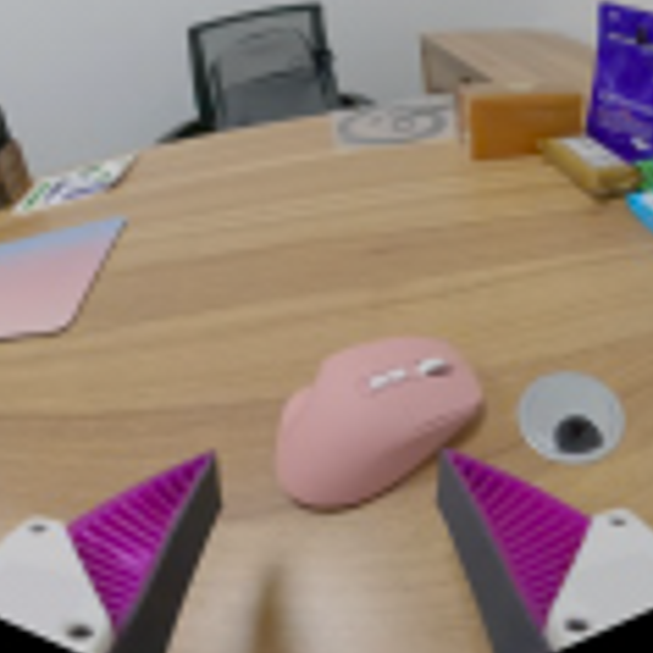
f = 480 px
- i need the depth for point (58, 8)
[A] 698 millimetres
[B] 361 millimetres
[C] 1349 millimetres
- C
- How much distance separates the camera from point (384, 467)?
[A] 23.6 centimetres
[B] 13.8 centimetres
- A
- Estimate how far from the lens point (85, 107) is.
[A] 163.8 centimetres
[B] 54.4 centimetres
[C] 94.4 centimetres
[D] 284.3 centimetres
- A
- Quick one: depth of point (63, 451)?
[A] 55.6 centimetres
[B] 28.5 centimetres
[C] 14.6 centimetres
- B
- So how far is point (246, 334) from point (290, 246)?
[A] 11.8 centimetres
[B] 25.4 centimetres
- A
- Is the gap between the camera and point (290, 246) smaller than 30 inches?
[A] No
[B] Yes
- B
